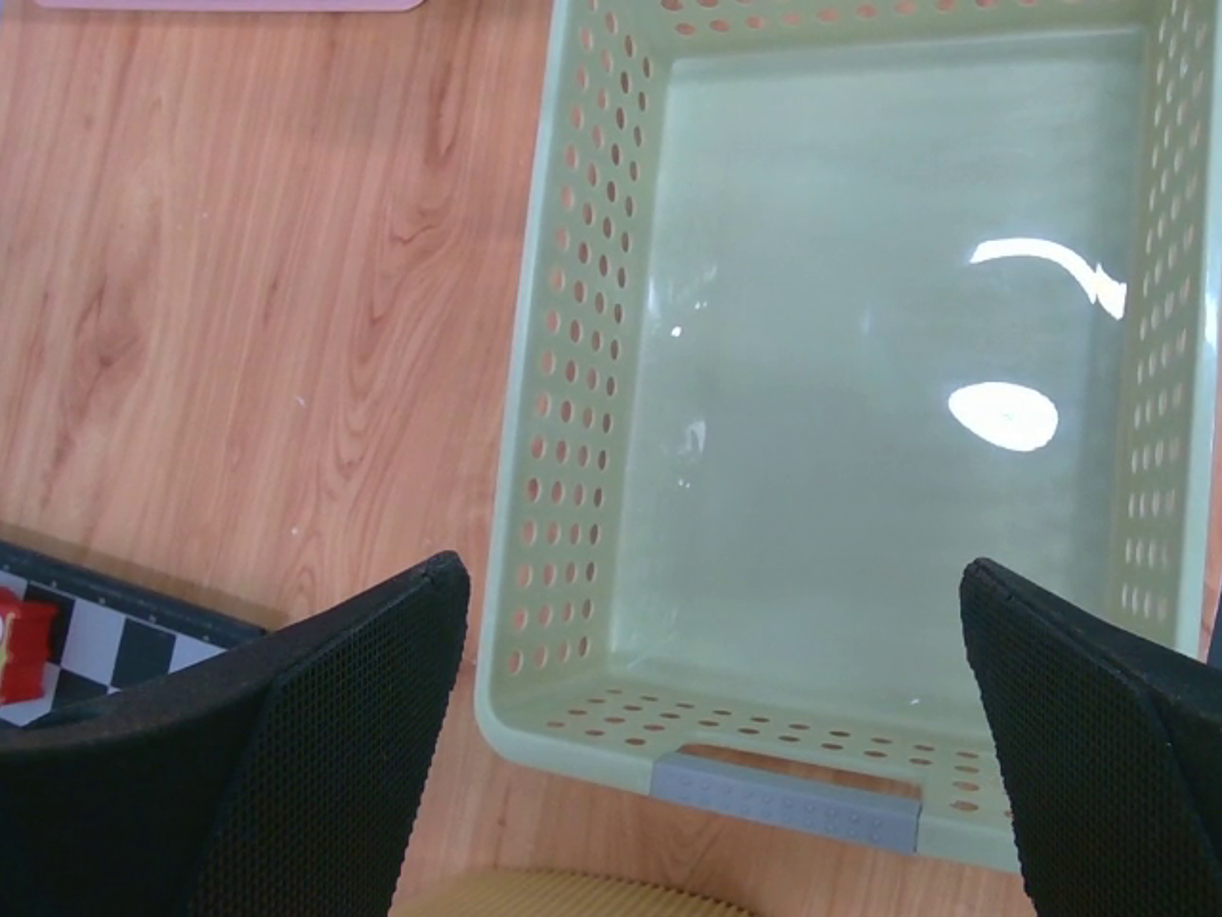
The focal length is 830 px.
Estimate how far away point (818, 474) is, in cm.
32.6
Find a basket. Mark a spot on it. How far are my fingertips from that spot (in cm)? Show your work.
Where the fingertips would meet: at (711, 569), depth: about 14.9 cm
Basket: at (865, 358), depth: about 32.4 cm
Forward = object depth - fingertip depth = 32.4 - 14.9 = 17.5 cm
Right of the fingertips: about 6.0 cm
Down from the fingertips: about -6.1 cm
Straight-line distance = sqrt(forward^2 + right^2 + down^2) = sqrt(17.5^2 + 6.0^2 + (-6.1)^2) = 19.5 cm
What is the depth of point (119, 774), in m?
0.064
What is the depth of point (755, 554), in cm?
33.2
